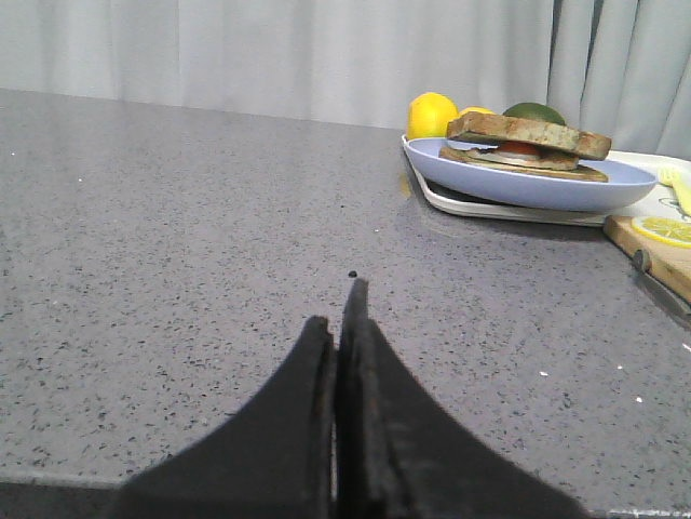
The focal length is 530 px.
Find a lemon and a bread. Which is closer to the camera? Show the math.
Lemon: at (432, 114), depth ~ 62.3 cm
Bread: at (529, 132), depth ~ 46.5 cm
Depths: 46.5 < 62.3
Closer to the camera: bread
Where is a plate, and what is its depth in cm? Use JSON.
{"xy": [518, 184], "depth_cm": 40.8}
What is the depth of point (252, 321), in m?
0.282
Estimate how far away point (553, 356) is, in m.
0.281
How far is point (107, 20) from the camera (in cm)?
71.3
